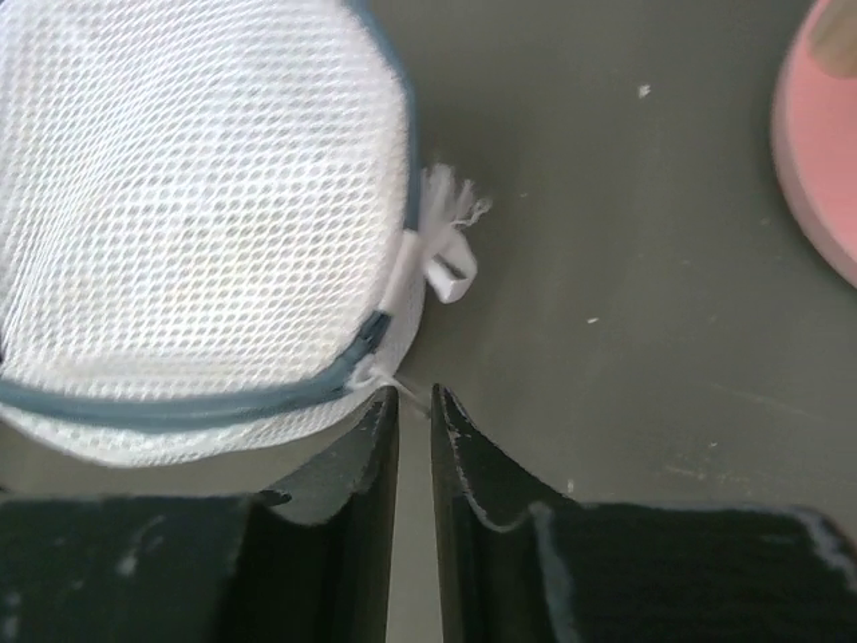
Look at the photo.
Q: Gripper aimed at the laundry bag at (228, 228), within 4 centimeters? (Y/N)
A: N
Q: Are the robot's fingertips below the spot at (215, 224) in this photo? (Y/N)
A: Y
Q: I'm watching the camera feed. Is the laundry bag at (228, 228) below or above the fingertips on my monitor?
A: above
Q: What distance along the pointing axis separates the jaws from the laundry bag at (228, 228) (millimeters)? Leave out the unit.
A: 36
